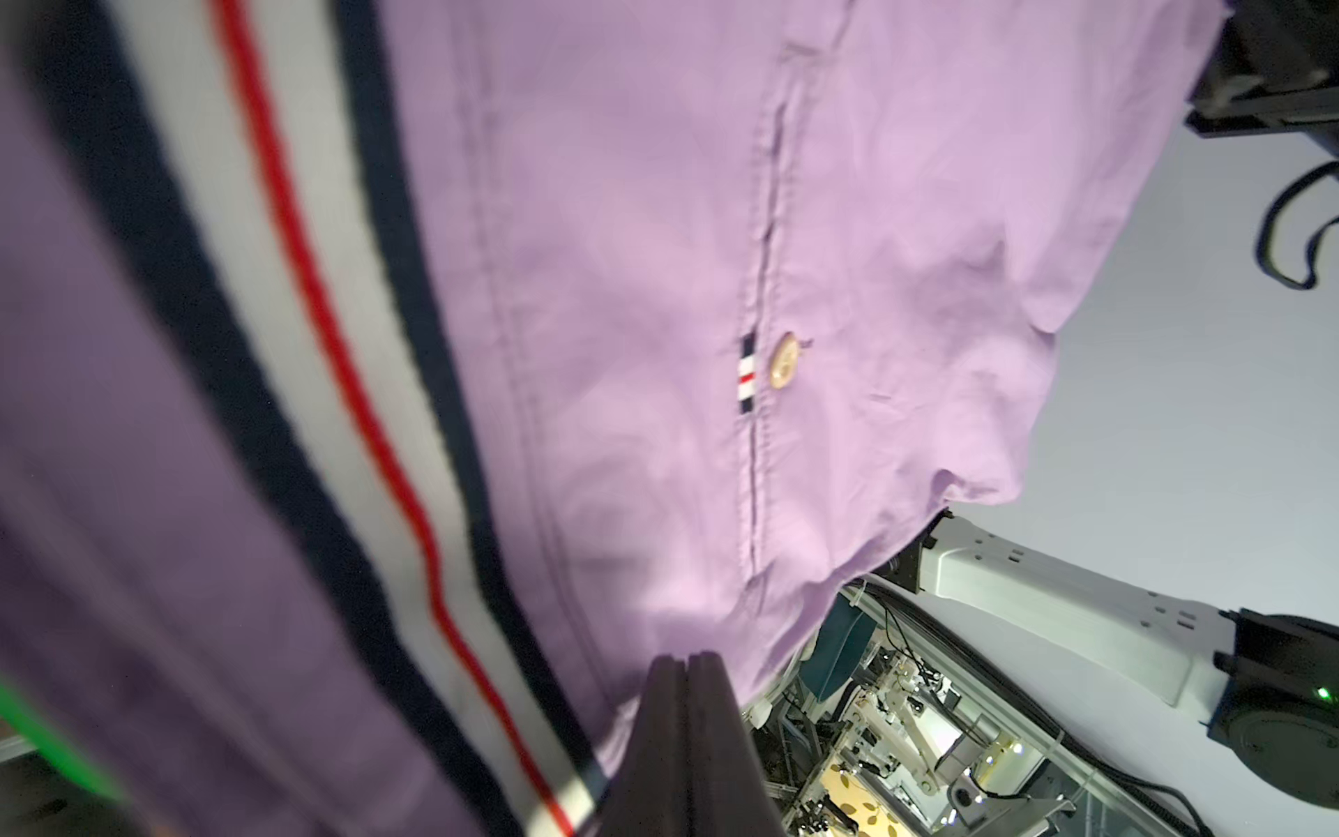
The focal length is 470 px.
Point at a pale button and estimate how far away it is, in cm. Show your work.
Position in the image: (788, 350)
Opposite edges: (779, 388), (790, 333)
Apparent size = sqrt((790 - 779)^2 + (388 - 333)^2) = 56 px
Actual size ≈ 1.3 cm
Distance = focal length * actual size / apparent size = 470 * 1.3 / 56 = 10.9 cm
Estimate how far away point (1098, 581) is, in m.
0.374
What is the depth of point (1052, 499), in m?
0.629
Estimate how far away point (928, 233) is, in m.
0.133
